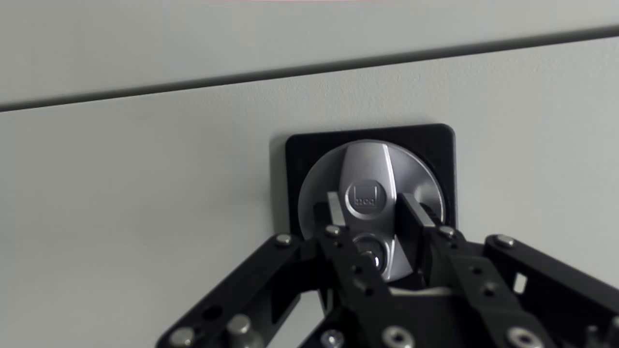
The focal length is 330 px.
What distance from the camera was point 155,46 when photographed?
0.690ft

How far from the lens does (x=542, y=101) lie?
0.156m

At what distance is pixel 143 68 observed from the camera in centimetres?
21.3

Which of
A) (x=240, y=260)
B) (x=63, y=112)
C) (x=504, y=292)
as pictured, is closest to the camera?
(x=504, y=292)

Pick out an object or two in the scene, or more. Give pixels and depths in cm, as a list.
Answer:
- silver knob (365, 198): 16.4 cm

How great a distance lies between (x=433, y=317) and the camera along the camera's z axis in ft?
0.275

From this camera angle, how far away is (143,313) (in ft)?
0.708

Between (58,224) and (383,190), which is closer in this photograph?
(383,190)

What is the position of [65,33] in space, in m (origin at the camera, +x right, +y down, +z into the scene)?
(-0.164, -0.096, 0.228)

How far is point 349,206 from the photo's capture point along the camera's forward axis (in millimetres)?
165

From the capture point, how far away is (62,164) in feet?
0.751

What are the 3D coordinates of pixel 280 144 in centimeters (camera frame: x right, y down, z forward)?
(-1.4, -1.7, 18.9)

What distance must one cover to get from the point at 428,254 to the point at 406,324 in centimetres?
5.4

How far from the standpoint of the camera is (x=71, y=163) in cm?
22.7

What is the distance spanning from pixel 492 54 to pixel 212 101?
0.500 feet

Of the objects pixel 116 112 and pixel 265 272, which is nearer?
pixel 265 272

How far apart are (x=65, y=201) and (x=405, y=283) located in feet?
0.747

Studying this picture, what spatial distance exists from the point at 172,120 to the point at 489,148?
0.590ft
